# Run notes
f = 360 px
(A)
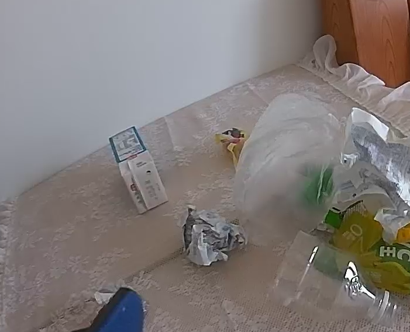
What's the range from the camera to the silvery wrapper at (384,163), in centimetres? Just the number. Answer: 26.7
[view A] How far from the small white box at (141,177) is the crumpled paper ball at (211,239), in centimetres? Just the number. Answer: 12.9
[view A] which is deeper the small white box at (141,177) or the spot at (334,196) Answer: small white box at (141,177)
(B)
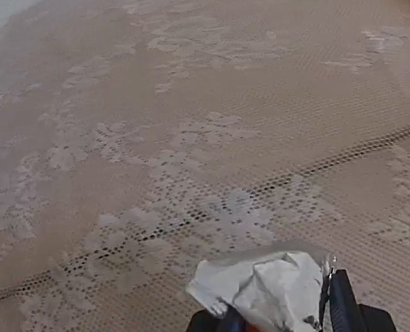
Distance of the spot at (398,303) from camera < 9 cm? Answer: no
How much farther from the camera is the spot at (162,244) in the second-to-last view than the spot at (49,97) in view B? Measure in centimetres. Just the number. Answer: 17.2
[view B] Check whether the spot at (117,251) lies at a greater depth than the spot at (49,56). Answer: no
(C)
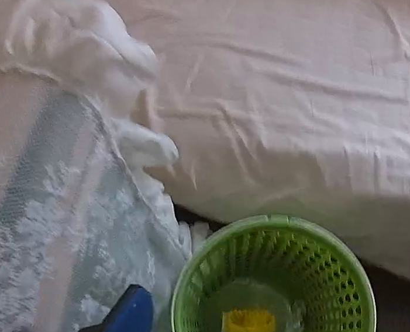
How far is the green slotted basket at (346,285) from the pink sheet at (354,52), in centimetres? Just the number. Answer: 46.4
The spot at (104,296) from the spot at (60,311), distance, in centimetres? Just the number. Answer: 7.1
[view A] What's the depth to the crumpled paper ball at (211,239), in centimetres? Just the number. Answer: 33.8
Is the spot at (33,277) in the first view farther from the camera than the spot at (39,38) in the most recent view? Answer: yes
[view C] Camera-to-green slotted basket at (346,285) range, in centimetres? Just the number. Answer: 46.6
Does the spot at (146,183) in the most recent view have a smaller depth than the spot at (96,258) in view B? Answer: no
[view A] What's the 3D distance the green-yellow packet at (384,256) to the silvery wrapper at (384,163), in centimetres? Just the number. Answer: 8.0
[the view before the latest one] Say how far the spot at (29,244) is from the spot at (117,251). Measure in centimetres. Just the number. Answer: 5.5
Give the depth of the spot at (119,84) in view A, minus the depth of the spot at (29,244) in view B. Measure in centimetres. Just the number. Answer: 39.3
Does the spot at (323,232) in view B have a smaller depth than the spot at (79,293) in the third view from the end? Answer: yes
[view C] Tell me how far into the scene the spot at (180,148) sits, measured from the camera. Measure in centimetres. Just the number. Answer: 57.2
